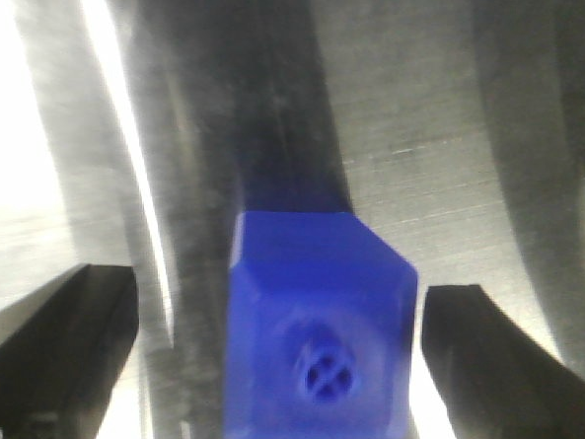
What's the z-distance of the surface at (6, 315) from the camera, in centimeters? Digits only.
8.7
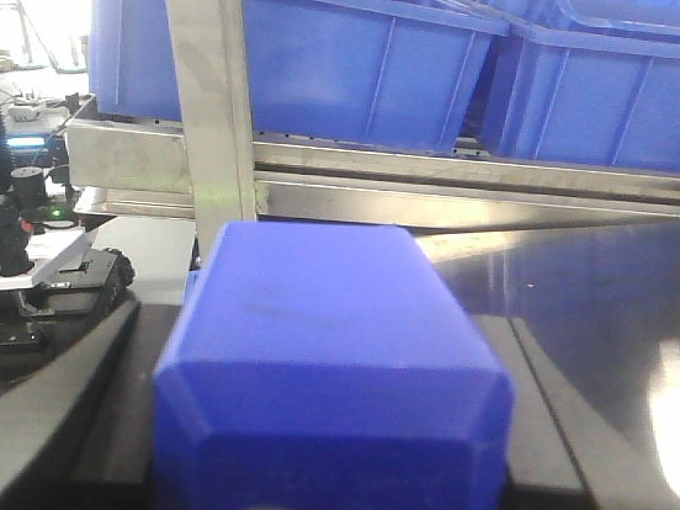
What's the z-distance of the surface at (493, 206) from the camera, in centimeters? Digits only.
67.0
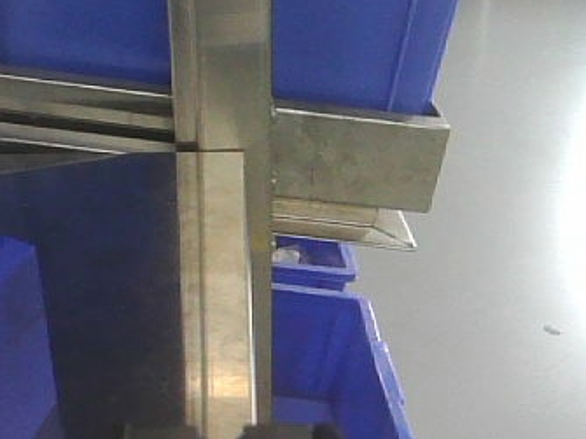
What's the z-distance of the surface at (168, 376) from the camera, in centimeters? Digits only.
33.5
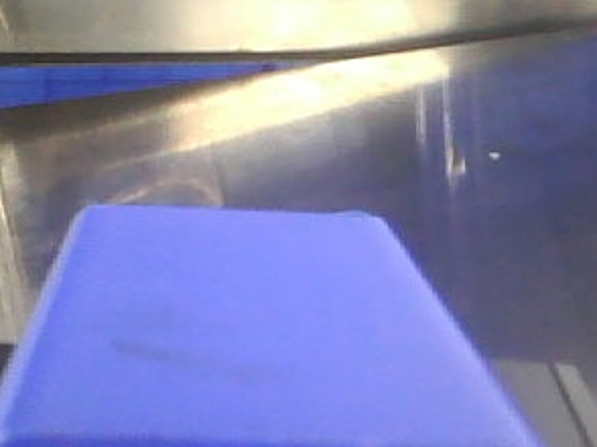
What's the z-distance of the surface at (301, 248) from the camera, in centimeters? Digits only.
11.3
